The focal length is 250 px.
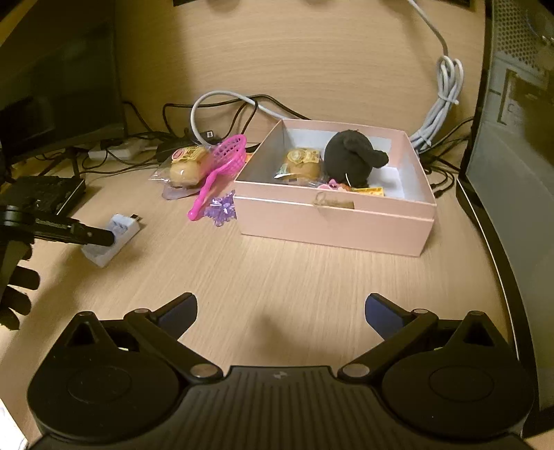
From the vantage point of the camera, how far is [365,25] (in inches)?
10.64

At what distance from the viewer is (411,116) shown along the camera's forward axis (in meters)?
0.344

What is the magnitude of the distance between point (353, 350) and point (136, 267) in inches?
9.15

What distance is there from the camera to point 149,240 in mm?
285

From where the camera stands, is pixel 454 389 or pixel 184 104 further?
pixel 184 104

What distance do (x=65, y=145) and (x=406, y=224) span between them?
61.8 cm

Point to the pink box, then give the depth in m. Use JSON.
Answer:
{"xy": [334, 216], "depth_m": 0.233}

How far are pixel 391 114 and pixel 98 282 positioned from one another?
18.61 inches

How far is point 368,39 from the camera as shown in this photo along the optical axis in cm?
28.5

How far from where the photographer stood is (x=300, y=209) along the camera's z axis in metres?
0.237

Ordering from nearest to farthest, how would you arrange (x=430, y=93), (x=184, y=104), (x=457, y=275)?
(x=457, y=275) < (x=430, y=93) < (x=184, y=104)

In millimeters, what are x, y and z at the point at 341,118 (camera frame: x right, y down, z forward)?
(107, -188, 385)

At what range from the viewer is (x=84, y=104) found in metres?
0.318

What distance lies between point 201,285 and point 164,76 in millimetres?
423

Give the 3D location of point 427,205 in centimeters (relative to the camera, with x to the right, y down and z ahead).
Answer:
(13.2, -2.4, 19.8)

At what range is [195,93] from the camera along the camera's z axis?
16.46 inches

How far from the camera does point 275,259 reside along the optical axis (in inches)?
9.90
